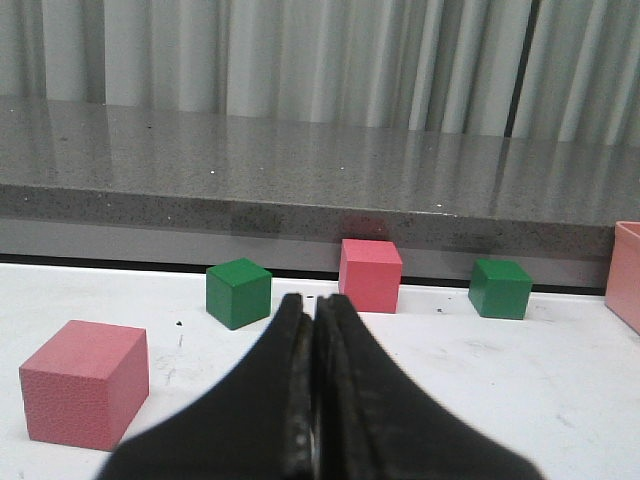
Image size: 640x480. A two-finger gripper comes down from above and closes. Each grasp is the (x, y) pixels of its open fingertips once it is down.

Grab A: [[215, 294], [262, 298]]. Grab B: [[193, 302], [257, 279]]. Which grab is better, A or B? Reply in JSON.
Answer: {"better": "B", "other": "too_narrow"}

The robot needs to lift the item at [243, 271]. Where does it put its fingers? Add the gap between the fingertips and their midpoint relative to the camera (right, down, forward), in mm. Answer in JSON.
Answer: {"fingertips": [[194, 295], [282, 298]], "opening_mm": 89, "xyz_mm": [-84, 80, 502]}

